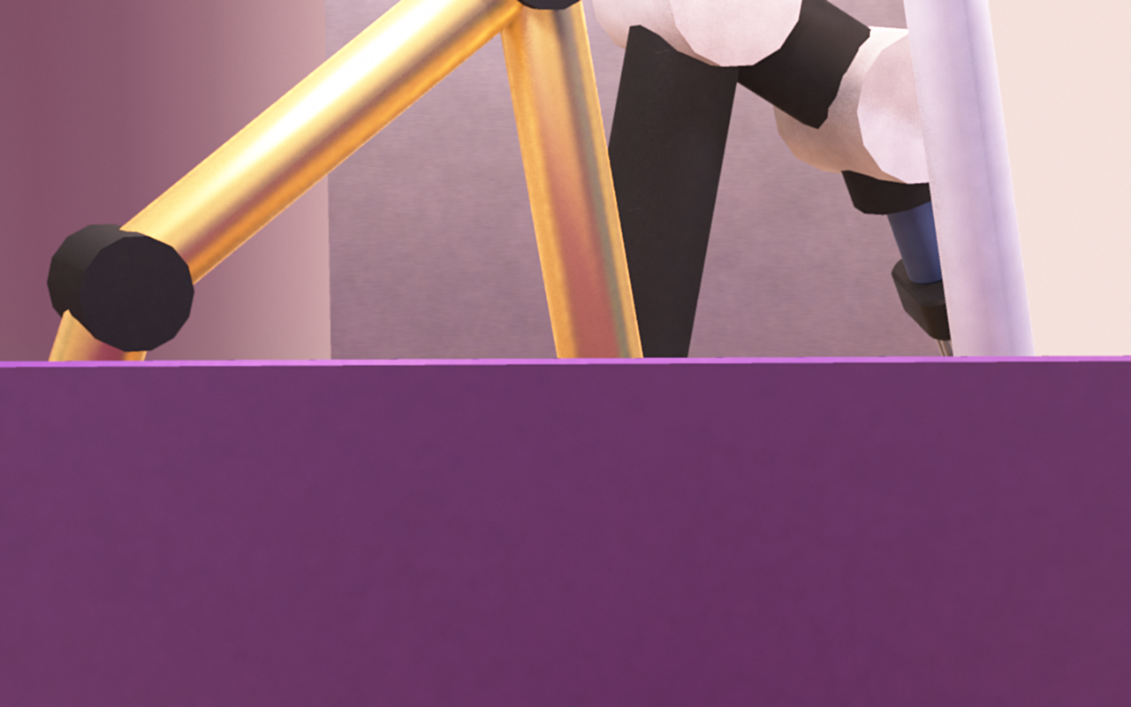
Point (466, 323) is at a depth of 355cm.
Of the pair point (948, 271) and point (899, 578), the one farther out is point (948, 271).
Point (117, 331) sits 209cm from the camera.
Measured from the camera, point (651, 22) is 248cm away.
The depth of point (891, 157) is 251cm.
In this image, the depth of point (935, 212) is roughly 237cm.
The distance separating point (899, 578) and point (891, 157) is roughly 70cm.
